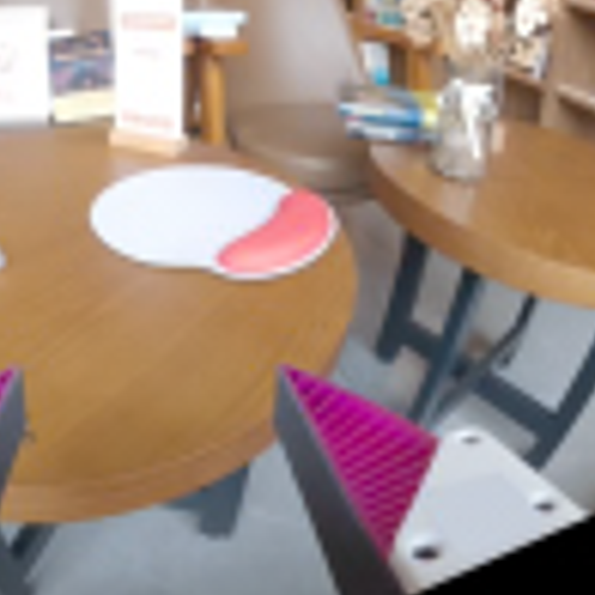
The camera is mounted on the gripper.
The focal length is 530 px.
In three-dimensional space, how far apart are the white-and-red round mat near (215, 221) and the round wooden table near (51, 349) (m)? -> approximately 0.236 m
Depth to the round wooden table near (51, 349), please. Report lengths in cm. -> approximately 35.0 cm
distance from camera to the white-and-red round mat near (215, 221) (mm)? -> approximately 534 mm
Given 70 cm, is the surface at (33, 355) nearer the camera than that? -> yes
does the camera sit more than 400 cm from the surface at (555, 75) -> no
